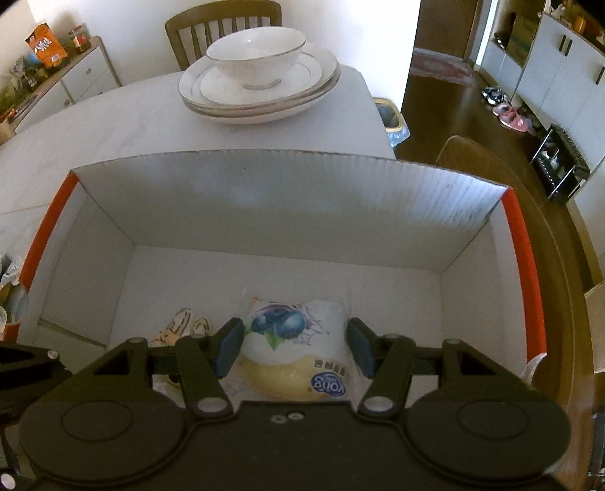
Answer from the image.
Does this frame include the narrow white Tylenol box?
No
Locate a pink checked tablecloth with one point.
I don't see the pink checked tablecloth anywhere in the frame.
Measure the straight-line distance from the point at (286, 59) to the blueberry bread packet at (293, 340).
Approx. 0.271 meters
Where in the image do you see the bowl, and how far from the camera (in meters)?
(261, 72), 0.255 meters
